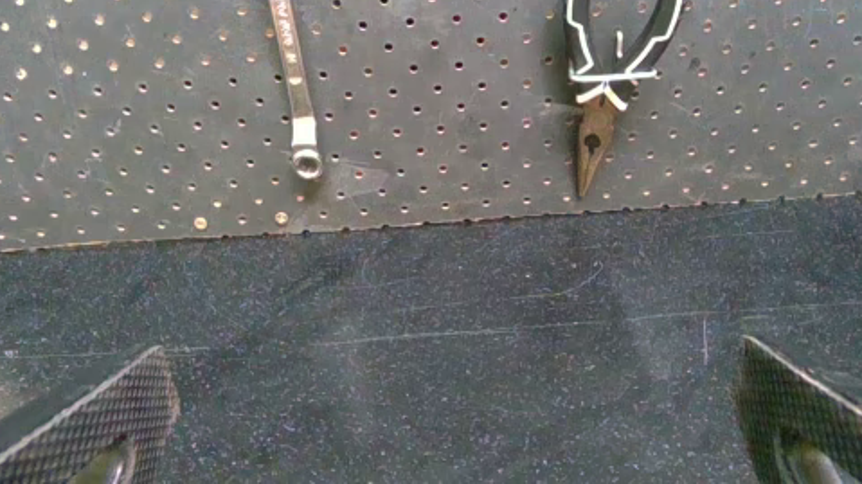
Must the jaws be moved left so they line up with the pliers located at x=601, y=76? Yes or no?
=> no
How far do I need to slide sideways to line up with the pegboard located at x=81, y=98?
=> Maybe 0.22 m to the left.
How much distance separates the camera from the pliers located at x=601, y=76?
=> The pliers located at x=601, y=76 sit about 0.31 m away.
